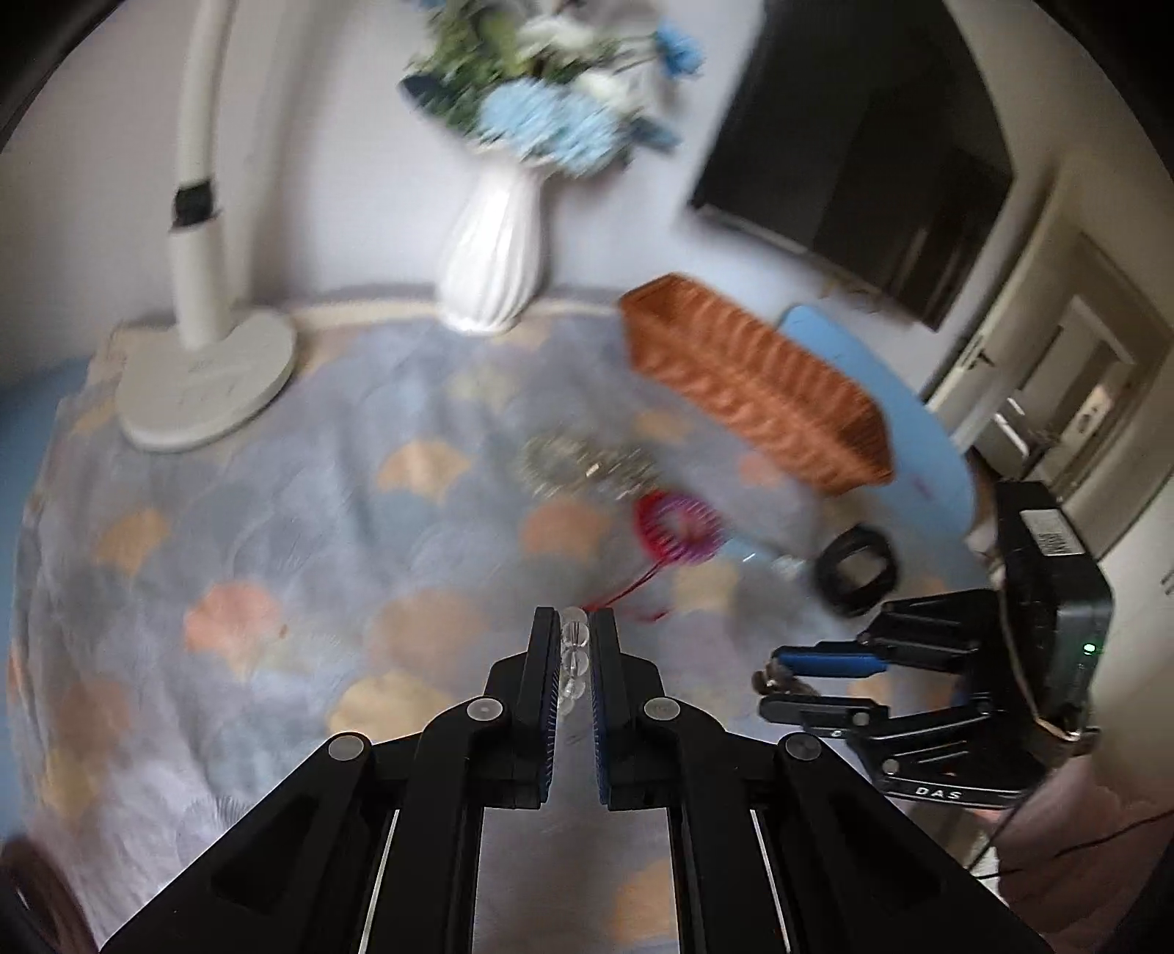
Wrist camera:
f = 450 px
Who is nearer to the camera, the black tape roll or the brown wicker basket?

The black tape roll.

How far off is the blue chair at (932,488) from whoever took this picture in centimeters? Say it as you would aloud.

Fifty-one centimetres.

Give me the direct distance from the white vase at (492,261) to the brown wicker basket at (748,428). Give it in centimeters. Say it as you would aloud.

Twenty-six centimetres.

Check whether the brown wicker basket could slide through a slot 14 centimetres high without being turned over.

Yes.

